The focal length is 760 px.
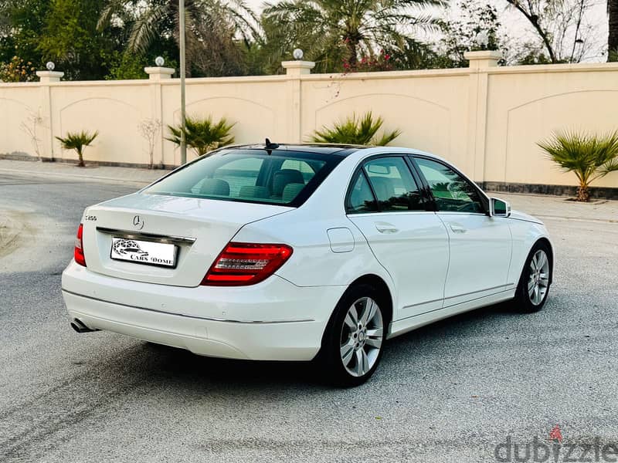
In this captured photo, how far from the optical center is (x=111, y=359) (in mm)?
5414

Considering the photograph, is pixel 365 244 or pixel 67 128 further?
pixel 67 128

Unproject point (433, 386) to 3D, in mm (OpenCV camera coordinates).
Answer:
(803, 1002, 4918)

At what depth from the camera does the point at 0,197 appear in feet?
54.7

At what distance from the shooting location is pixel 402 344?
5.91 meters

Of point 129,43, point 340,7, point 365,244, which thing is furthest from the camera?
point 129,43

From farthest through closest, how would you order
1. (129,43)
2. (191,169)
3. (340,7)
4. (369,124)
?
(129,43), (340,7), (369,124), (191,169)

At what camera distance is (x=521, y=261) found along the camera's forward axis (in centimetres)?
674

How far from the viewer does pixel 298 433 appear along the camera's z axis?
162 inches

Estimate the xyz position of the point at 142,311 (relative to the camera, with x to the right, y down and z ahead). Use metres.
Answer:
(-0.97, 0.47, 4.45)

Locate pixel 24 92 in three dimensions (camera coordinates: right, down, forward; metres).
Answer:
(-11.19, -5.48, 30.03)

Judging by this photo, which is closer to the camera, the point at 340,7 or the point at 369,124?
the point at 369,124

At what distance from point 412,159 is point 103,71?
131 feet

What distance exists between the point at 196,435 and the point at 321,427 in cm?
69

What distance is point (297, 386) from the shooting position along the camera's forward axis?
16.1 ft

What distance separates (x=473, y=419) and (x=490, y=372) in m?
0.91

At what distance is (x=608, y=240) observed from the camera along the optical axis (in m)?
11.9

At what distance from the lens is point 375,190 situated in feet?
17.2

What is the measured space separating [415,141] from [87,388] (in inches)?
677

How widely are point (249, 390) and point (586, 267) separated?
235 inches

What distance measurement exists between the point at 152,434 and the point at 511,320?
12.2 feet

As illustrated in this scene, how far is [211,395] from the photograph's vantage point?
471 centimetres

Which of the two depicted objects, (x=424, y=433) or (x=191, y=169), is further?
(x=191, y=169)
